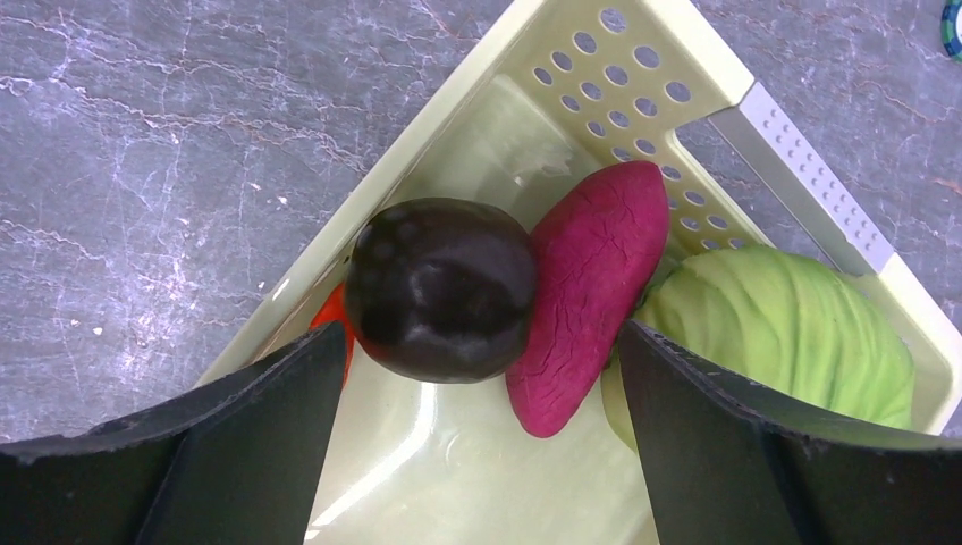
Tap the eggplant on its right side, camera view. Does the eggplant end up farther or closer, relative to the green cabbage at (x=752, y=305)?
Answer: farther
If the wrist camera were rolled a half turn about its viewing axis before the shot, which side of the green cabbage would the eggplant appear on, right or left?
Answer: right
